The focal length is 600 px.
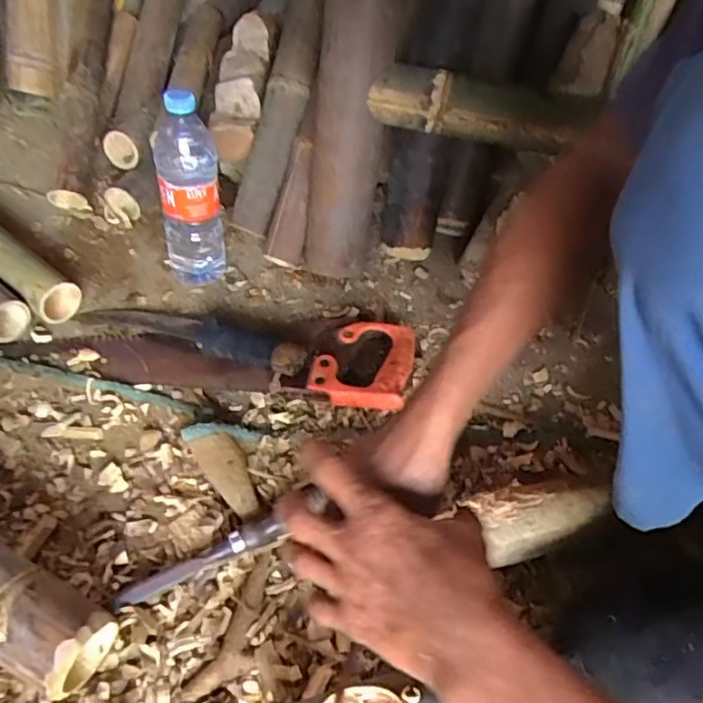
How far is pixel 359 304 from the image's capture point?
0.761 meters

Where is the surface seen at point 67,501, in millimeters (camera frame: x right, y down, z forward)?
(-273, 144, 578)

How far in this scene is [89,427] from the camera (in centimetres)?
62.9

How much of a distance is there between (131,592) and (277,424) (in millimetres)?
214

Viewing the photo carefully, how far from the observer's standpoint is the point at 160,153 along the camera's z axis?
0.652 m

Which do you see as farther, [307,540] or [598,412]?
[598,412]

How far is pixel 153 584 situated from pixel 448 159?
1.845 ft

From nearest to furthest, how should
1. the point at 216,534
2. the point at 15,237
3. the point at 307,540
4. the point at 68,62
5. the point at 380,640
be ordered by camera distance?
the point at 380,640 < the point at 307,540 < the point at 216,534 < the point at 15,237 < the point at 68,62

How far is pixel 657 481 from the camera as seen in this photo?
0.319 meters

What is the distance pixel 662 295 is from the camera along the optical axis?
218 mm

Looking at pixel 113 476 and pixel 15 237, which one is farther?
pixel 15 237

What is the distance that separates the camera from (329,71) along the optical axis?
0.637 m

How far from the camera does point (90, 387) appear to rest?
0.656m

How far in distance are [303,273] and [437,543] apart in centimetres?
50.4

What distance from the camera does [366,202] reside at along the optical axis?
0.715 m

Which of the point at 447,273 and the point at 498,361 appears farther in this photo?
the point at 447,273

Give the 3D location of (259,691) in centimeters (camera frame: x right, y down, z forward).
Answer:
(-7.3, 26.9, 47.5)

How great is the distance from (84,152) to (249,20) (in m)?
0.344

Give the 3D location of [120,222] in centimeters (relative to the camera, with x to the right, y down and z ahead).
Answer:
(-32.1, -17.9, 83.4)

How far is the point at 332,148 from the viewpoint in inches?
26.28

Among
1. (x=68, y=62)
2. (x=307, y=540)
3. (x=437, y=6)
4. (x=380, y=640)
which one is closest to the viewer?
(x=380, y=640)

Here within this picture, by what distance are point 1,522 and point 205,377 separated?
0.236 metres
